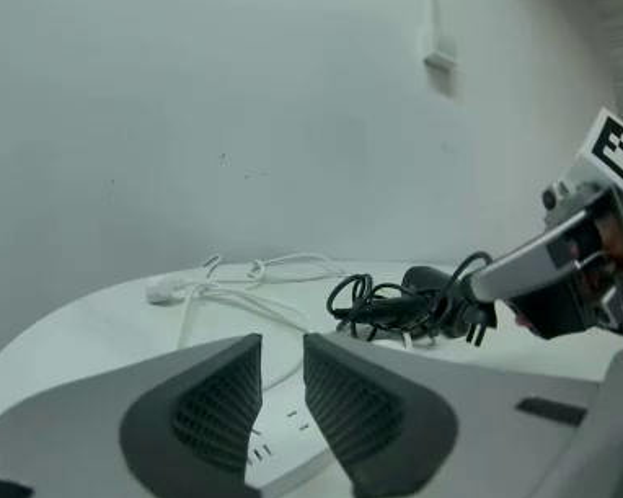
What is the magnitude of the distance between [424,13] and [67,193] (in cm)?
104.3

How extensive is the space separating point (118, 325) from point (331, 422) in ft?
0.869

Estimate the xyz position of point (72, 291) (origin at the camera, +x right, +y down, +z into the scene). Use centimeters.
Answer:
(-58.7, 12.8, 44.8)

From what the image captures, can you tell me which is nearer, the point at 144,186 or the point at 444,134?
the point at 144,186

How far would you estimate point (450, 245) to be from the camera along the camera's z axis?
705mm

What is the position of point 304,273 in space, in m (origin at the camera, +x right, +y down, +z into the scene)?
(-0.014, 0.048, 0.483)

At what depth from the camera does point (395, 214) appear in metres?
0.619

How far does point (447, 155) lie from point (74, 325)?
0.843 meters

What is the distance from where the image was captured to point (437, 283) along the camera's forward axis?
0.356 metres

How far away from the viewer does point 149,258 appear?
1.578ft

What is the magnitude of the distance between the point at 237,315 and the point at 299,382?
0.129m

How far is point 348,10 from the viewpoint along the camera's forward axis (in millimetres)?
438

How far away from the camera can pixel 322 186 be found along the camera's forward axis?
1.786 ft

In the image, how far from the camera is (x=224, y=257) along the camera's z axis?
1.723 ft

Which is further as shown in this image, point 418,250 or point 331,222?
point 418,250

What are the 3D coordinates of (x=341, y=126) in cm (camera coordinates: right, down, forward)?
(7.4, -27.5, 51.8)

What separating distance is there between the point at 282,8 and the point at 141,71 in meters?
0.352

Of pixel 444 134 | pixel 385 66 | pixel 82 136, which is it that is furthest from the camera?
pixel 444 134

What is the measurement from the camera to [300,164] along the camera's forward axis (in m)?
0.517

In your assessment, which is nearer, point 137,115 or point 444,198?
point 137,115

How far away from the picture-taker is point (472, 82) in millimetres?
584

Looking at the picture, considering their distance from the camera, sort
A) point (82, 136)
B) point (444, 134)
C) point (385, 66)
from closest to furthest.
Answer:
point (82, 136)
point (385, 66)
point (444, 134)

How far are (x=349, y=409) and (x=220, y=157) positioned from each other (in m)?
0.498
